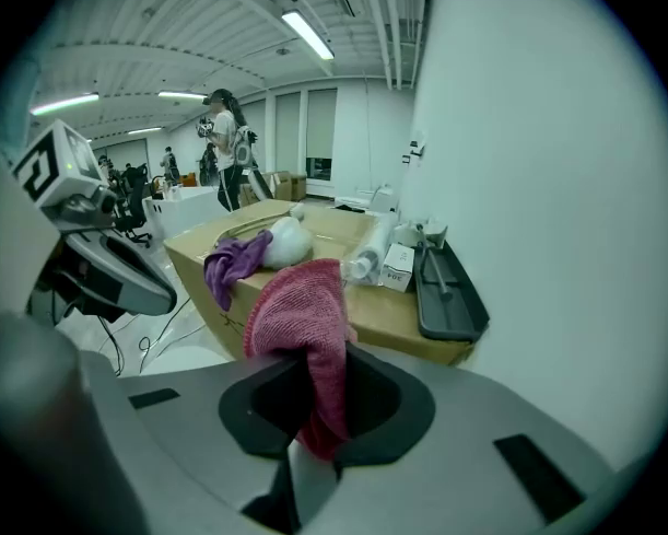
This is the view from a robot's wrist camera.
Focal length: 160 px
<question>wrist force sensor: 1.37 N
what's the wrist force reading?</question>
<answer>1.37 N</answer>
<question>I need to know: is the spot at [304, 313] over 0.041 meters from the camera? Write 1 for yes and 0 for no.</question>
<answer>1</answer>
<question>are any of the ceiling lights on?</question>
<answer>yes, several are lit</answer>
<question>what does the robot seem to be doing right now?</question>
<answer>It looks like it's picking up or moving a cloth with the gripper.</answer>
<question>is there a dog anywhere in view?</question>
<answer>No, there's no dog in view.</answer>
